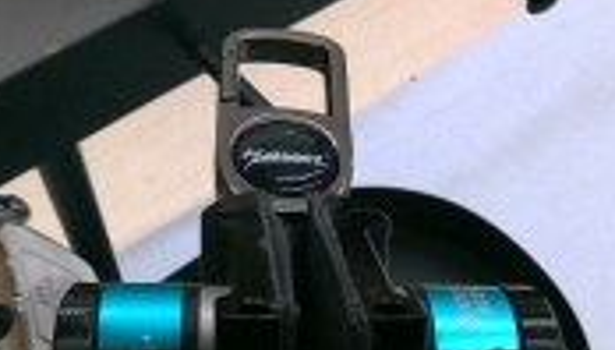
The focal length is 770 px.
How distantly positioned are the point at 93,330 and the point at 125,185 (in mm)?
311

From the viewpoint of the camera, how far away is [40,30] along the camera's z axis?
132.3cm

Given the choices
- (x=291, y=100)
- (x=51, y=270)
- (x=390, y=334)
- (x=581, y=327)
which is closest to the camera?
(x=390, y=334)

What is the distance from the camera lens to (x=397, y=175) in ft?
1.224

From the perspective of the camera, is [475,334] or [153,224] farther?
[153,224]

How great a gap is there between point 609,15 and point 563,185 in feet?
0.392

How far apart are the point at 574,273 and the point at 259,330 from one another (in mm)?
291

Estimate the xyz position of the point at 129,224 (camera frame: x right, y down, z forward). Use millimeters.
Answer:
(-88, 24, 370)

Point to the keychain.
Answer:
(280,132)

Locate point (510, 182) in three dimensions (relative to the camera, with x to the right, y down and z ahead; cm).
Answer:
(9.3, 0.4, 37.2)

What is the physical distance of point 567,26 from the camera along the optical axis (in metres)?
0.432

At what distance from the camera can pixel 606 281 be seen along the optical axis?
0.343 m

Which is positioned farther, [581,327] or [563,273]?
[563,273]

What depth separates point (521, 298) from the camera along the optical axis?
8.9 centimetres

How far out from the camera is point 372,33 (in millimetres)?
449

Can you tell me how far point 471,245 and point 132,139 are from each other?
18.4cm

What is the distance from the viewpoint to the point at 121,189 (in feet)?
1.264

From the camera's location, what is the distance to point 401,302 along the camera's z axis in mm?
85
